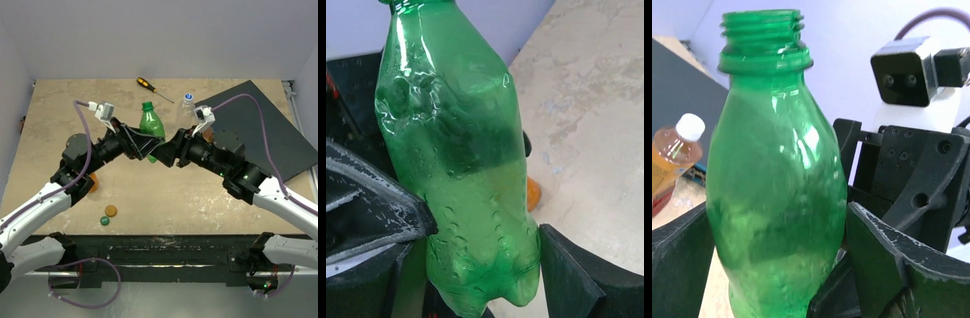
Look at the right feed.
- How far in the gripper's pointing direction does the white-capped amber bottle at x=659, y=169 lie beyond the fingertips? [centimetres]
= 14.4
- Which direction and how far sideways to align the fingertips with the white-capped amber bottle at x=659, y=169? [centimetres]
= left by 16.1
